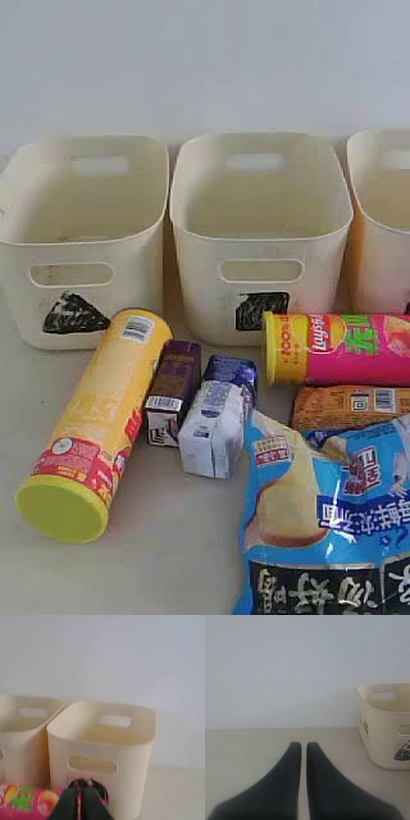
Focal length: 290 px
Input: What distance along the pointing axis separates the jaws from the magenta can @ <9, 805>? Tell me briefly.
Output: Still 26.4 centimetres.
Input: The magenta can @ <9, 805> sideways from the fingers: how far? Tell me briefly.
Output: Something like 10.4 centimetres left.
